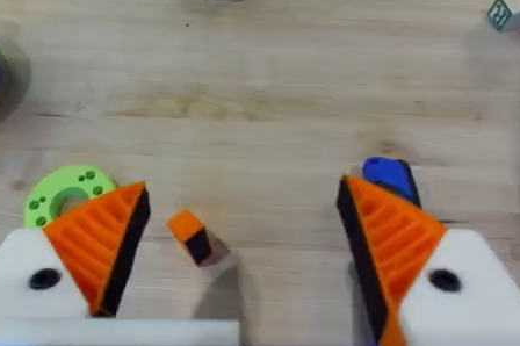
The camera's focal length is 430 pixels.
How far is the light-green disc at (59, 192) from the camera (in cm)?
39.5
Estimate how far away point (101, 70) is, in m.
0.493
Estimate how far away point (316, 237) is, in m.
0.398
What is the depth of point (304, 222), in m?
0.405
